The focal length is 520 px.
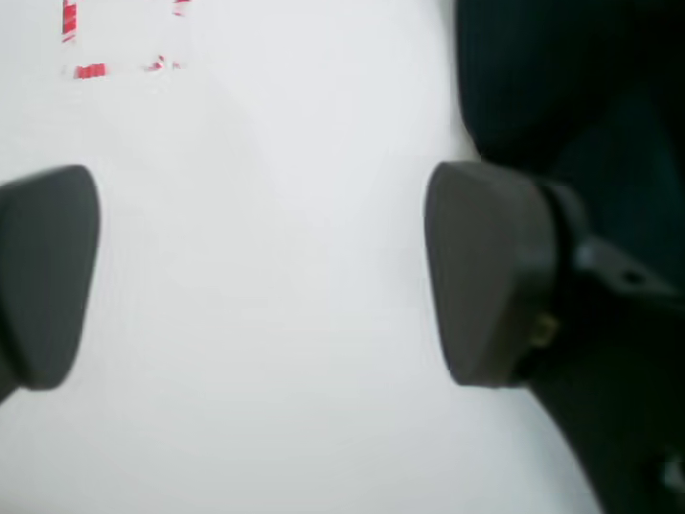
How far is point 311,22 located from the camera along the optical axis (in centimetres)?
27.6

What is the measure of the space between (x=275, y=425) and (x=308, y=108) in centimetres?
16.2

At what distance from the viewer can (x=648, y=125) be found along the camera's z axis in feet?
0.781

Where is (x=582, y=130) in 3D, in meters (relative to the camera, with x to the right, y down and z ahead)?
(0.106, -0.057, 0.244)

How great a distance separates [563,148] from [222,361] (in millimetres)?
191

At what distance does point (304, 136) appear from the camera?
0.270 meters

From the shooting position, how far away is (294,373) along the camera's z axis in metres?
0.258

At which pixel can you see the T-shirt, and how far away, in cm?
(669, 52), 23.9 cm

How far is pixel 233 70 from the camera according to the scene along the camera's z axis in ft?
0.928

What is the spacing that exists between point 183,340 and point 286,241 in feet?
0.253

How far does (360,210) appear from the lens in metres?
0.260

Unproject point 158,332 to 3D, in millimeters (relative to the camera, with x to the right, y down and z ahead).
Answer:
(-100, 41, 274)

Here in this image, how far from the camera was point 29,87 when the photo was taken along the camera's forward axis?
1.030 ft

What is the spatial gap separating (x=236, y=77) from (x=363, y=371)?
17.2 centimetres

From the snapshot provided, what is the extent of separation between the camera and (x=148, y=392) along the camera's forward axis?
0.272 m
